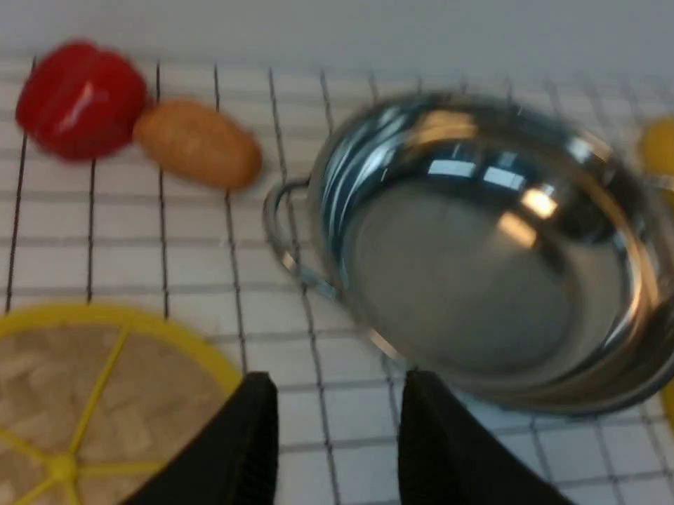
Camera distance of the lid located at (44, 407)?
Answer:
33.8cm
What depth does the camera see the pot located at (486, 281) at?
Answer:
47.5cm
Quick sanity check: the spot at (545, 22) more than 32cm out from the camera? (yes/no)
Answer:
yes
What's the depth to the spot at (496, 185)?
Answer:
51.5cm
